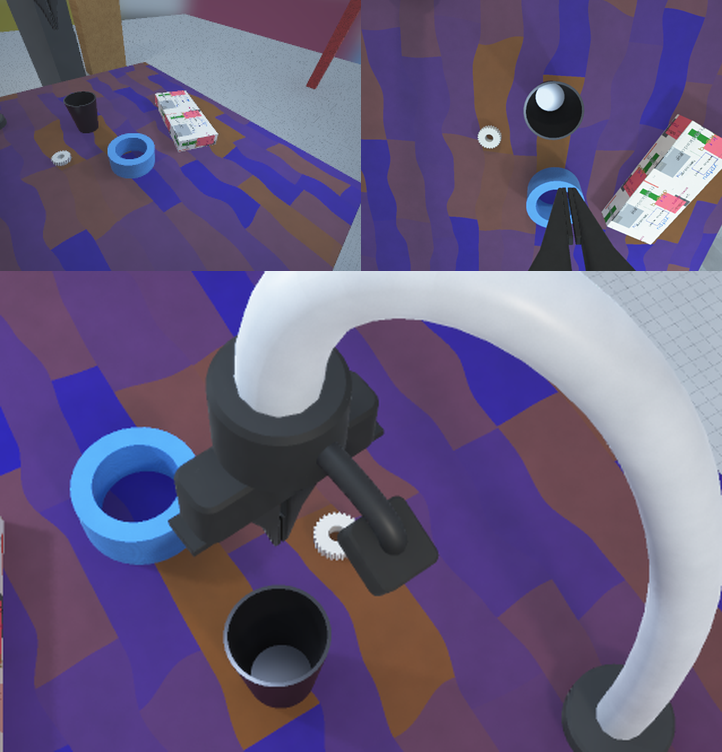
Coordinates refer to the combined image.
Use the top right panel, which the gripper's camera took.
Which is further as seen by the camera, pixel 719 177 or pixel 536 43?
pixel 719 177

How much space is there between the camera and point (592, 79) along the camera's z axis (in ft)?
1.158

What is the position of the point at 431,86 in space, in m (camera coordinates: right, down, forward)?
(-0.190, -0.086, 0.354)

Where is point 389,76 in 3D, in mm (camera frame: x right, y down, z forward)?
(-258, -100, 348)

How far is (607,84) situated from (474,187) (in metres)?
0.334

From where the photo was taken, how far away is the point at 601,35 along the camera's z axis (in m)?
0.326

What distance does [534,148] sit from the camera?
0.403m

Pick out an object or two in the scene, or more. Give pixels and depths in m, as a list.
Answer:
- cup (553, 110): 0.370 m
- box (667, 179): 0.387 m
- gear (486, 141): 0.384 m

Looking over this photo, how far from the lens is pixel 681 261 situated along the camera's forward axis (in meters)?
0.533

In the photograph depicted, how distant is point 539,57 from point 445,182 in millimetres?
312

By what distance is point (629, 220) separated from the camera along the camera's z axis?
424 mm

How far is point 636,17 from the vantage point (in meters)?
0.316

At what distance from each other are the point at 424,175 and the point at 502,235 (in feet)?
0.730

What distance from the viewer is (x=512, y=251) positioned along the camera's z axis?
508 mm

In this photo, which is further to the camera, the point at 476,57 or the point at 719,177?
the point at 719,177

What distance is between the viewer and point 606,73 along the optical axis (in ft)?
1.147

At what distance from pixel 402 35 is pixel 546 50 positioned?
0.229m
